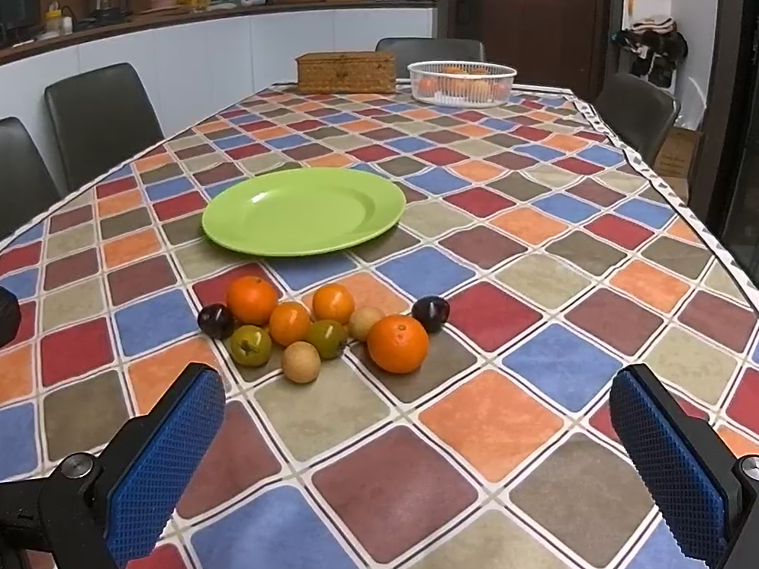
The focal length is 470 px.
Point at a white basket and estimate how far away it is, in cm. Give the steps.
Position in the image: (442, 81)
Endpoints: (410, 83), (512, 83)
Span in pixels = 512 - 410 = 102 px
Real span ≈ 23.5 cm
Distance from the camera = focal length × real span / span in pixels = 470 × 23.5 / 102 = 108.3 cm
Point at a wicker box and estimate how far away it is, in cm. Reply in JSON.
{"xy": [319, 71], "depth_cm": 114.6}
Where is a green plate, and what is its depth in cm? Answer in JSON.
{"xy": [294, 212], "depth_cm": 51.5}
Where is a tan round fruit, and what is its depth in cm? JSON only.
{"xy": [302, 363], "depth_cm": 28.5}
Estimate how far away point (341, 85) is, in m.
1.158
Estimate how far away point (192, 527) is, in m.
0.187
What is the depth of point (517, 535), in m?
0.196
